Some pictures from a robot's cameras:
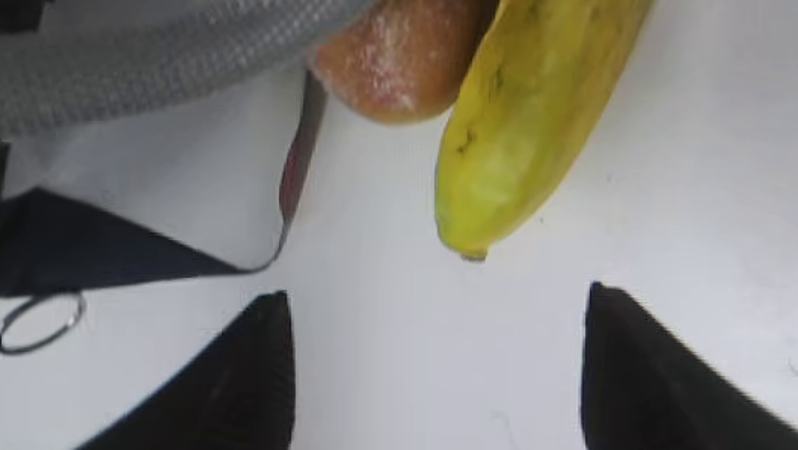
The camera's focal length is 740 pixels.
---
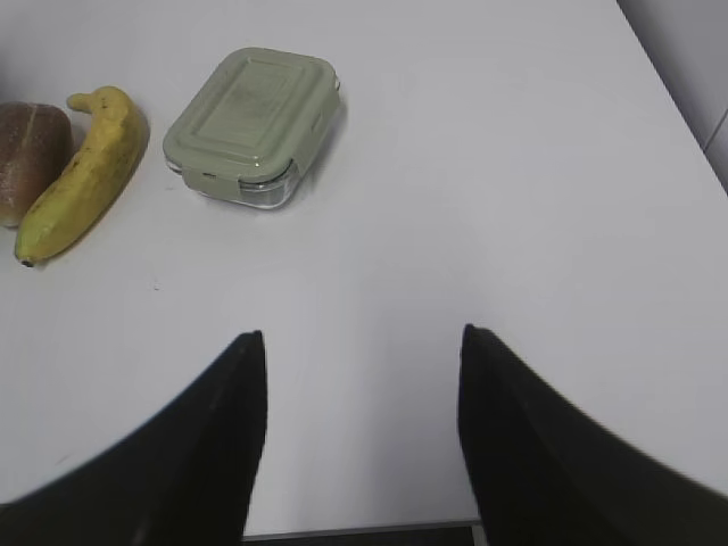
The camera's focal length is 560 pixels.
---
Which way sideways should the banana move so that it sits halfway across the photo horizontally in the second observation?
Right.
